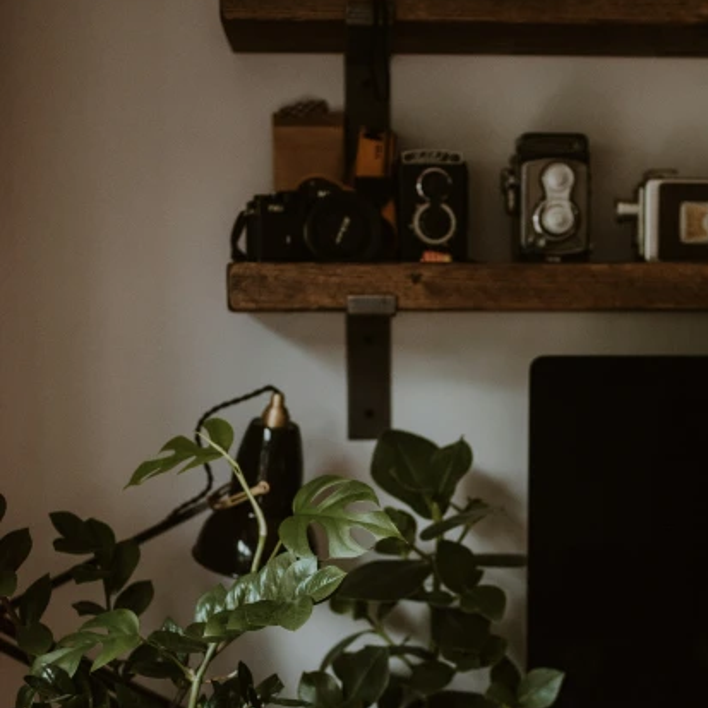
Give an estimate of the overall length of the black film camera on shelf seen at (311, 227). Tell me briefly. About 0.5 ft, I think.
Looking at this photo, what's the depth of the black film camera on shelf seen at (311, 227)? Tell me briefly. Approximately 5.8 ft.
